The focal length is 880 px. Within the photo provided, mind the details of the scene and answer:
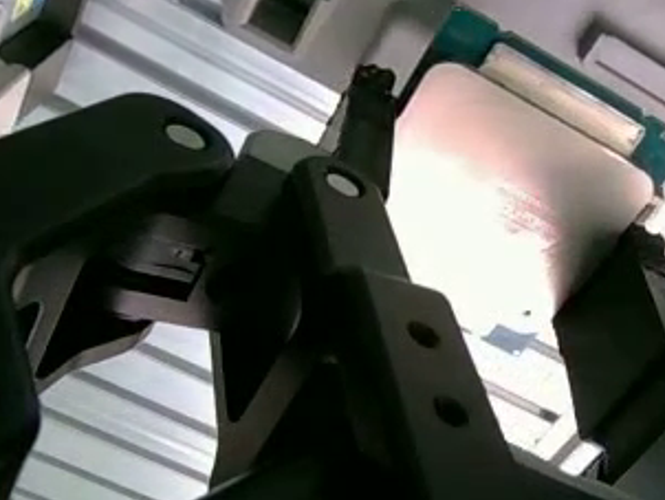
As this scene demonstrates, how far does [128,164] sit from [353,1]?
11.79 inches

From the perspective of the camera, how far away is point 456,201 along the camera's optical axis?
5.67 inches

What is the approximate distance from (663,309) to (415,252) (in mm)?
43

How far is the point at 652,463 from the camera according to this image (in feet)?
0.355

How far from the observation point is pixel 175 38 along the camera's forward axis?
1.336 feet

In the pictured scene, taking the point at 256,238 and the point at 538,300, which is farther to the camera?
the point at 538,300

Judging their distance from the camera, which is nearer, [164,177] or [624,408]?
[164,177]

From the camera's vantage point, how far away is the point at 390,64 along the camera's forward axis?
0.244 m

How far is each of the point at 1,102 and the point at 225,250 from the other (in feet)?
0.879

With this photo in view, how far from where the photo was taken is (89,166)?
95 mm

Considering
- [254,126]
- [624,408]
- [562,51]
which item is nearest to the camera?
[624,408]

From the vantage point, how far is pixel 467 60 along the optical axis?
0.137 metres

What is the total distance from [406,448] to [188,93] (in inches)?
14.55

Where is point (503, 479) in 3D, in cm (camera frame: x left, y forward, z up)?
(-1.4, 7.2, -1.9)

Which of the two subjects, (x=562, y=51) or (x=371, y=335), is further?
(x=562, y=51)

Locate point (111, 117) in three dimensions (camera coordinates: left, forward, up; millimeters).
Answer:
(25, 105, 15)

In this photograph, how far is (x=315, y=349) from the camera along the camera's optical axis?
0.298 feet

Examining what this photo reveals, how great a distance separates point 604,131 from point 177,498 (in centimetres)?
49.6

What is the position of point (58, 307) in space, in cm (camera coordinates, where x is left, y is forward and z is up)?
(2.9, 9.6, -0.6)

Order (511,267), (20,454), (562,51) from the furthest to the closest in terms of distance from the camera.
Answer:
1. (562,51)
2. (511,267)
3. (20,454)

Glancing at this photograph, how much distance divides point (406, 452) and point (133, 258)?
4.7 centimetres

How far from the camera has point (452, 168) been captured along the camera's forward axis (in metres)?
0.141

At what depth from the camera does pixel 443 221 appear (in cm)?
14.7
